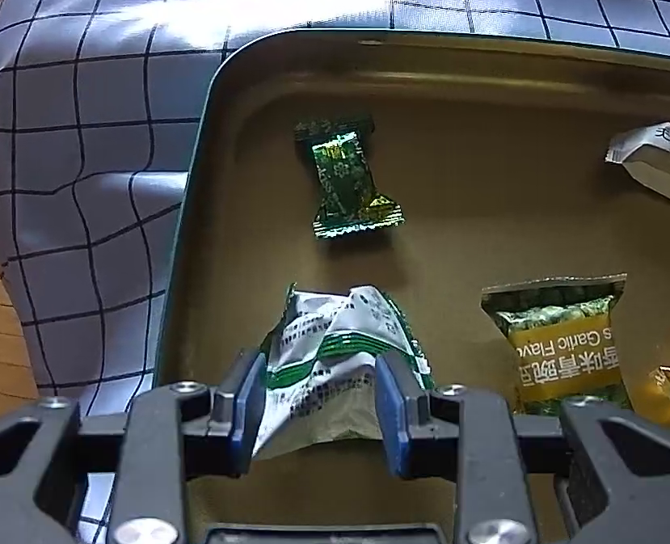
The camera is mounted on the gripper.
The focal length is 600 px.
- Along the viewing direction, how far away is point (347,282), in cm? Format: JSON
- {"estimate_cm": 22.6}
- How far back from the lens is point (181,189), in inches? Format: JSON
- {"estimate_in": 10.7}
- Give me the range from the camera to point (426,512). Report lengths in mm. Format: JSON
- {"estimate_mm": 189}
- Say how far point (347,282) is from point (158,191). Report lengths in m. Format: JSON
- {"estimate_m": 0.109}
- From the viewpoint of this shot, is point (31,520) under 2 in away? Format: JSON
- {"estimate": false}
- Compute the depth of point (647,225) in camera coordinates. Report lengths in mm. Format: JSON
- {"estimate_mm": 235}
